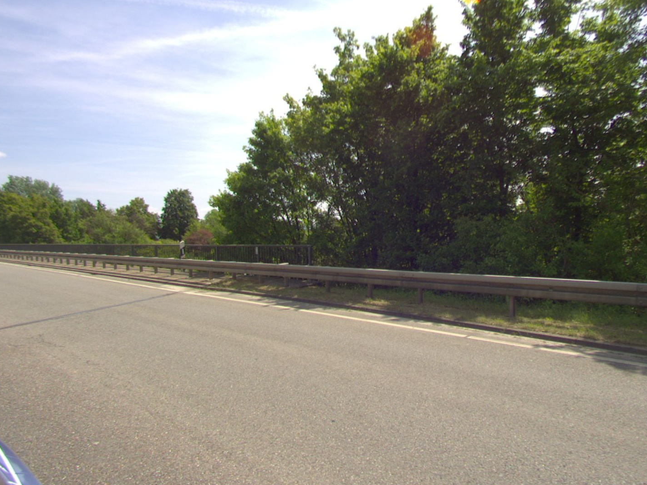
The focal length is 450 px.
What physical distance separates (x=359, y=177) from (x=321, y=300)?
15.9 ft

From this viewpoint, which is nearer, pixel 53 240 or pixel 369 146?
pixel 369 146

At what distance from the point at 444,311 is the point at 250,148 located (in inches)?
501

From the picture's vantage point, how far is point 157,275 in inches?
651

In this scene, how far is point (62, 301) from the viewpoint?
43.4ft

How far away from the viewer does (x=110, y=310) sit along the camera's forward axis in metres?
11.2

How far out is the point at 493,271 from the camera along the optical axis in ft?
32.8

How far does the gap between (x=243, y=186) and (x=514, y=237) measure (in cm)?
1092

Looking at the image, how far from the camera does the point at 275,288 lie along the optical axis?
45.3 feet

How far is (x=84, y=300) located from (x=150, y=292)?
6.76 feet

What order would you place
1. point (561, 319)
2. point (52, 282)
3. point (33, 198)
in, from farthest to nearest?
1. point (33, 198)
2. point (52, 282)
3. point (561, 319)

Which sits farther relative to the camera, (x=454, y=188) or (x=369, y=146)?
(x=369, y=146)

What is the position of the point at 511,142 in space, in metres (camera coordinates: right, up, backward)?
(4.76, 2.46, -11.07)

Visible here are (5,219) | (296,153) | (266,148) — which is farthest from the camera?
(5,219)

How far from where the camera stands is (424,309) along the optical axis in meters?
9.44

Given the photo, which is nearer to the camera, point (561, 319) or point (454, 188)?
point (561, 319)

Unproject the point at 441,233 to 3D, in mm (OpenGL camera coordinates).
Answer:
(3474, 271, -13060)

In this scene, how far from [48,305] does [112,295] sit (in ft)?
7.18

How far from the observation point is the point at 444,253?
1311cm

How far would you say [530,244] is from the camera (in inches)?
393

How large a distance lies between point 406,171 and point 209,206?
10.1 meters

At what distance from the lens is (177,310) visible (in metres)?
11.0

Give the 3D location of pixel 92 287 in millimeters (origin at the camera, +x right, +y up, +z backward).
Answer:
(-8404, -1596, -17467)
